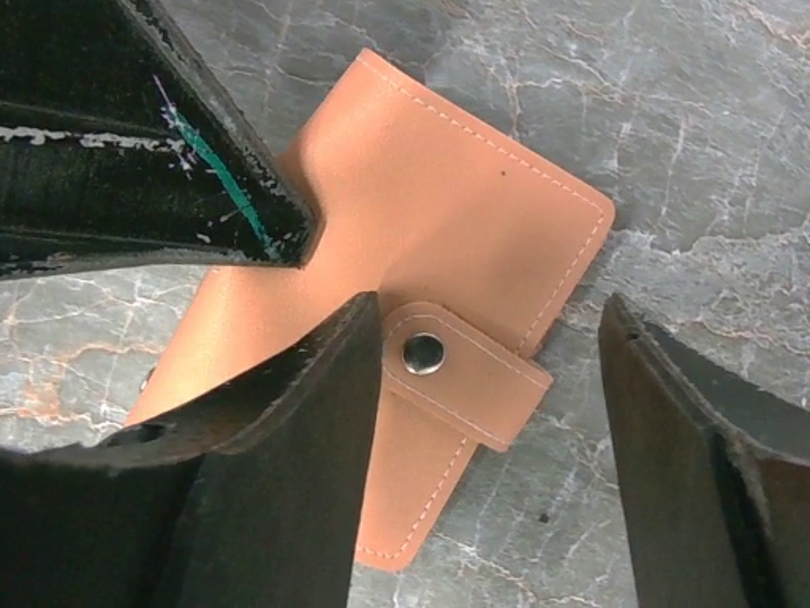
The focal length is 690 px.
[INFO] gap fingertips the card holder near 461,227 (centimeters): 2
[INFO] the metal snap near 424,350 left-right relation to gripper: left
